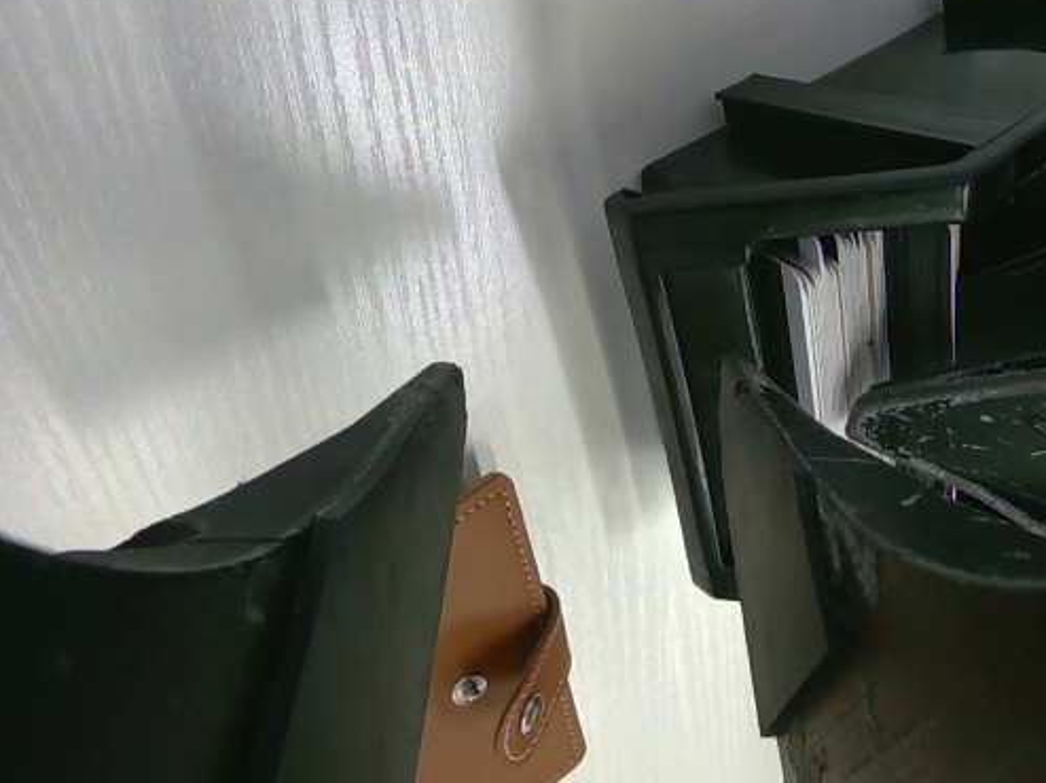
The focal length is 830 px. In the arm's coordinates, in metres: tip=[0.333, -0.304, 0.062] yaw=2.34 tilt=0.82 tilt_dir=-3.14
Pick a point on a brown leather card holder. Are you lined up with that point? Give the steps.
Brown leather card holder: at (500, 703)
Going straight down, the gripper lands at: (471, 312)
Gap right in the picture ≈ -0.005 m (as if seen from straight overhead; perspective puts the point's pixel right of the landing spot)
Gap up in the picture ≈ -0.097 m
Picture right, in the arm's axes = (cos(yaw), sin(yaw)) = (cos(2.34), sin(2.34)) = (-0.696, 0.718)
Picture up, in the arm's axes = (-sin(yaw), cos(yaw)) = (-0.718, -0.696)
Move = gap right × picture right + gap up × picture up = -0.005 × (-0.696, 0.718) + (-0.097) × (-0.718, -0.696) = (0.073, 0.064) m
Goal = tip + move = (0.333, -0.304) + (0.073, 0.064) = (0.406, -0.240) m
Distance to move = √(0.073² + 0.064²) = 0.097 m
Lined up (within 0.02 m)? 0.097 ≥ 0.02, so no
